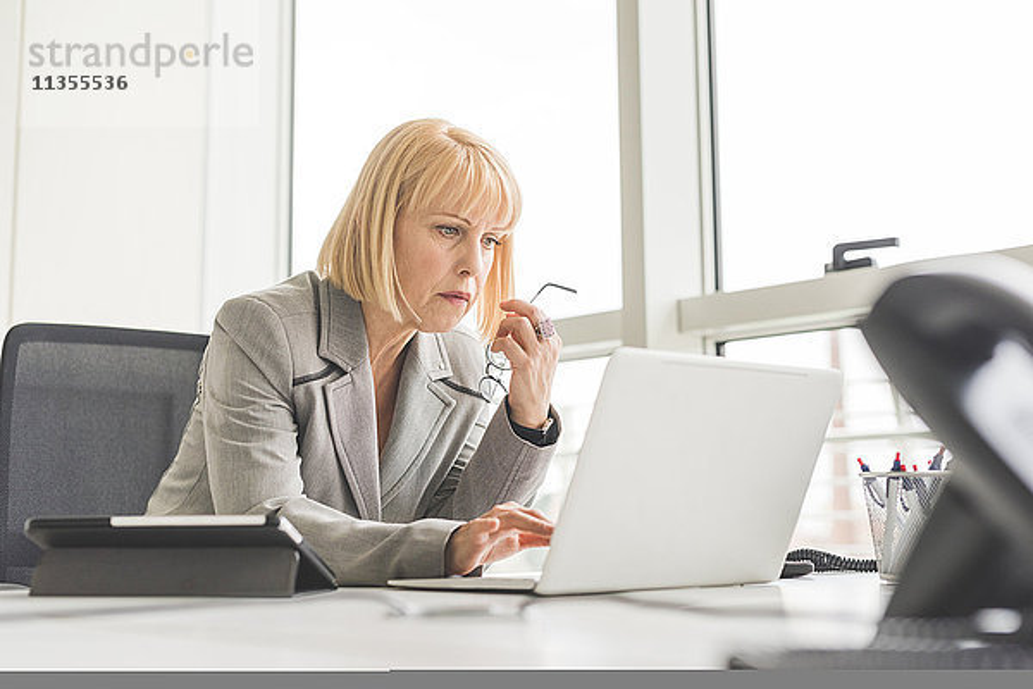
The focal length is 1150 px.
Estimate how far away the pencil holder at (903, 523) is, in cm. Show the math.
Edges: (891, 471), (891, 583)
Actual size ≈ 11.4 cm
Apparent size = 583 - 471 = 112 px
Distance from the camera = focal length * actual size / apparent size = 1150 * 11.4 / 112 = 117.1 cm
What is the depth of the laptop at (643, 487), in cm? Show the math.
Edges: (390, 584), (839, 377)
Actual size ≈ 42.1 cm
Apparent size = sqrt((839 - 390)^2 + (584 - 377)^2) = 494 px
Distance from the camera = focal length * actual size / apparent size = 1150 * 42.1 / 494 = 98.0 cm
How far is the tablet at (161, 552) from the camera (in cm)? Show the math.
Edges: (30, 575), (335, 577)
Actual size ≈ 23.8 cm
Apparent size = sqrt((335 - 30)^2 + (577 - 575)^2) = 305 px
Distance from the camera = focal length * actual size / apparent size = 1150 * 23.8 / 305 = 89.7 cm
